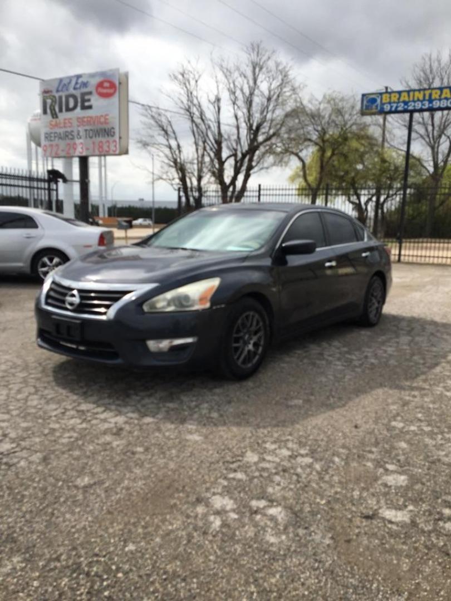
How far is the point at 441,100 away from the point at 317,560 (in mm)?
16467

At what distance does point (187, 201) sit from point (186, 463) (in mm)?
21403

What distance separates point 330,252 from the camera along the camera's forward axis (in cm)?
558

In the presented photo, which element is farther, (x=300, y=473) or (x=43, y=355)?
(x=43, y=355)

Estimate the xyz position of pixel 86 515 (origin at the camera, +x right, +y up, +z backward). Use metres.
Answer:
(-0.66, -1.01, -2.44)

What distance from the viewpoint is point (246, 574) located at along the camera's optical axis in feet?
6.79

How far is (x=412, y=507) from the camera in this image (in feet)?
8.38

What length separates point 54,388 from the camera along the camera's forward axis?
4.09 meters

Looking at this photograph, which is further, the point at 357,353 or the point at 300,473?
the point at 357,353

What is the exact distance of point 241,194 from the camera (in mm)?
28328

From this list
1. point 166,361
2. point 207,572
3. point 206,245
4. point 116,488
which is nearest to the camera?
point 207,572

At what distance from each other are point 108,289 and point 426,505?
2.53 meters

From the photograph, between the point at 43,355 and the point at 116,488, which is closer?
the point at 116,488

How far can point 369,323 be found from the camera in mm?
6465

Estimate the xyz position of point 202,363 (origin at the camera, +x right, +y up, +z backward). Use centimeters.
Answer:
(-17, -48, -396)

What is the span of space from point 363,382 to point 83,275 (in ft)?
8.13

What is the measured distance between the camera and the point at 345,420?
357cm

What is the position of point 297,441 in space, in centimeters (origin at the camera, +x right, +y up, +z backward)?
(45, -88, -324)

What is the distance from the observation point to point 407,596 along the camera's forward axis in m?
1.98

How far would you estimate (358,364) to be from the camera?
4.91 meters

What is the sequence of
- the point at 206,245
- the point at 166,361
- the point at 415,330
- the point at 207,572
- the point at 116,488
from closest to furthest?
the point at 207,572 < the point at 116,488 < the point at 166,361 < the point at 206,245 < the point at 415,330

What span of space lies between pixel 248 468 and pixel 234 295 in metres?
1.57

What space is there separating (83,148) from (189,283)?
14993mm
